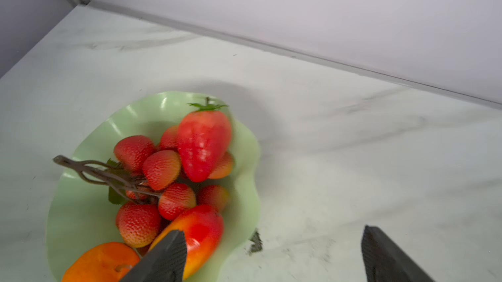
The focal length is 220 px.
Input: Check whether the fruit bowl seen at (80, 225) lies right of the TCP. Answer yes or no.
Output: No
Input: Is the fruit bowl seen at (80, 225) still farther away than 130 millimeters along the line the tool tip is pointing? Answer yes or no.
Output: No
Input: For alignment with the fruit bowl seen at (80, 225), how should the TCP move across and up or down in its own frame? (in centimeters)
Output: Left 20.5 centimeters / down 12.4 centimeters
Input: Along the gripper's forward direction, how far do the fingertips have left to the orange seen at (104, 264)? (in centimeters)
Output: Approximately 5.4 centimeters
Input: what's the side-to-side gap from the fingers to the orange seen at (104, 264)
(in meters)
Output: Left 0.140 meters
